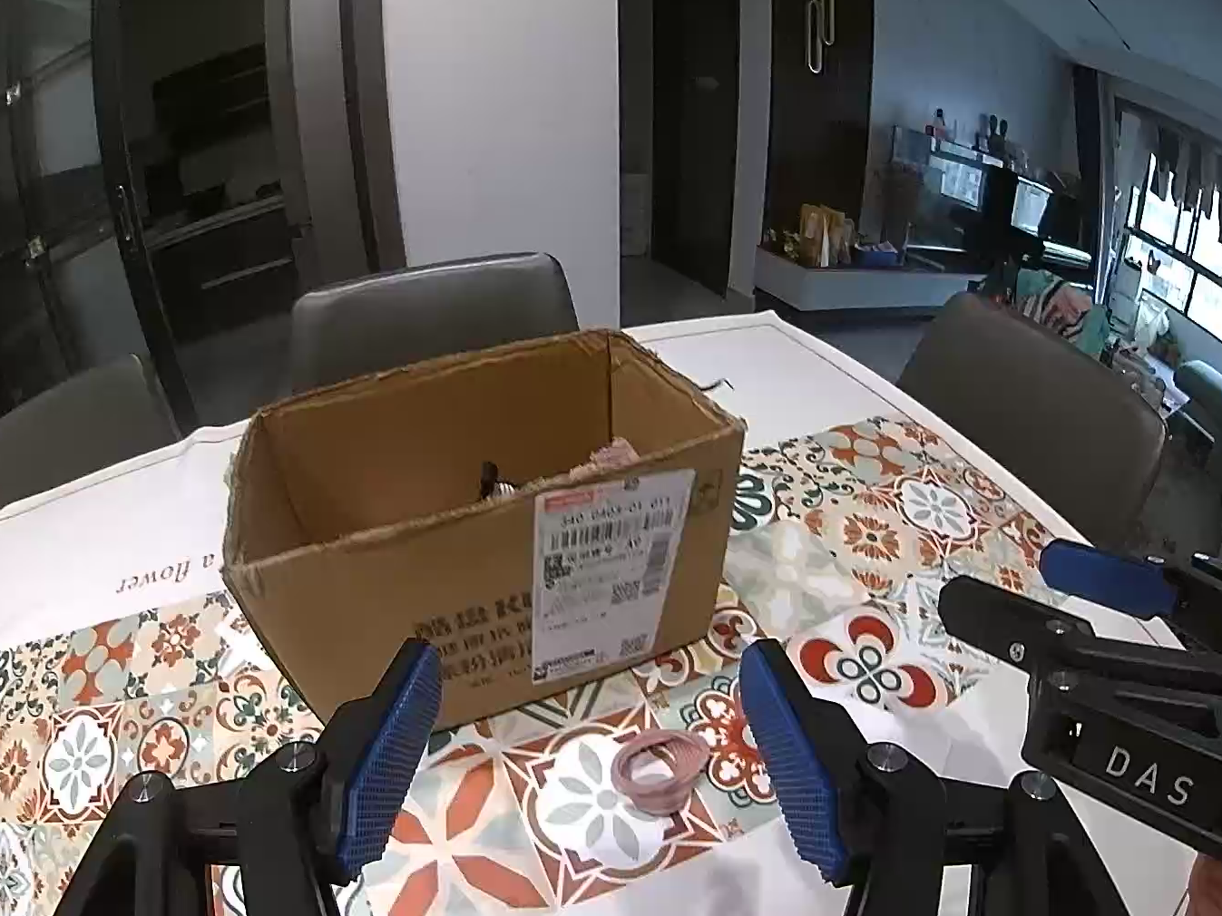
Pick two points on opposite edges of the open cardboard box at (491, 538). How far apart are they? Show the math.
True size ≈ 20.4 cm
Edge pixels: (448, 358), (531, 700)
Size in the image = √((531 − 448)² + (700 − 358)²) = 352 px
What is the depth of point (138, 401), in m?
0.537
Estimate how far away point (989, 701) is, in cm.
28.2
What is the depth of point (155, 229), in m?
2.352
